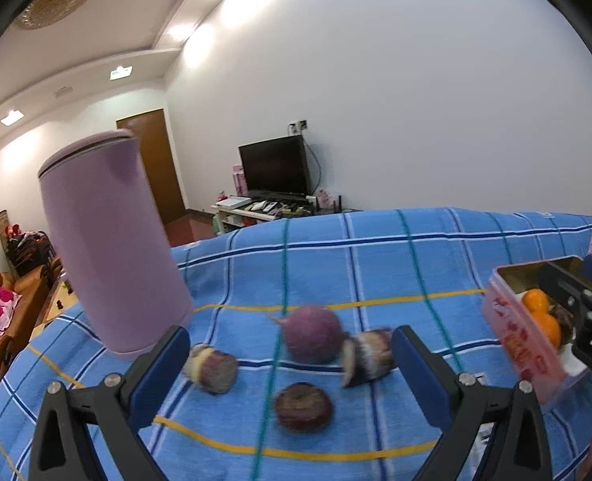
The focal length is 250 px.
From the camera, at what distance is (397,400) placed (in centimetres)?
13.7

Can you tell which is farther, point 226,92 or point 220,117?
point 220,117

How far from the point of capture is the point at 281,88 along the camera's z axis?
1661 mm

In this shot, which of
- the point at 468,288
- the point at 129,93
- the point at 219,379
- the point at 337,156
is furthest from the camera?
the point at 129,93

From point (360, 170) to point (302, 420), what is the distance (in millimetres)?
1536

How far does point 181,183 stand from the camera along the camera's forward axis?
3968 mm

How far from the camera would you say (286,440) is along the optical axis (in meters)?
0.122

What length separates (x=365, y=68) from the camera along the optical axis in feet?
3.778

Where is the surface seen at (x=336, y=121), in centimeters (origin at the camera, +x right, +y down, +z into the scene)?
(26.9, -79.2, 146.6)

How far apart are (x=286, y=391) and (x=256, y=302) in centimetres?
13.7

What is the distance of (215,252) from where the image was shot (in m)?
0.327

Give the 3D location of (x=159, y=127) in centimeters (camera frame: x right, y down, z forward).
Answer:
(-237.7, -204.0, 347.9)

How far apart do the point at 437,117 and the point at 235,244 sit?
125.6 cm

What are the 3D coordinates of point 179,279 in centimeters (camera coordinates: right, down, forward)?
(-13.7, 4.4, 26.1)

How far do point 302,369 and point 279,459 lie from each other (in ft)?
0.262

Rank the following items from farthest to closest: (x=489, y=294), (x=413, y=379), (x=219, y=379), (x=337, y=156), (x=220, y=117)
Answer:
(x=220, y=117)
(x=337, y=156)
(x=489, y=294)
(x=219, y=379)
(x=413, y=379)

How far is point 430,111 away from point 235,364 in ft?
4.543

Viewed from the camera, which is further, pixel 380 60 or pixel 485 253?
pixel 380 60

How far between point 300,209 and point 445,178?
3.144 feet

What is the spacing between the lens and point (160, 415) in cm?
13.5

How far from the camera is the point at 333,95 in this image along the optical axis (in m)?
1.395

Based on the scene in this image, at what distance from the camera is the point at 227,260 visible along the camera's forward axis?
314 mm

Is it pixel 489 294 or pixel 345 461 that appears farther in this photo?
pixel 489 294
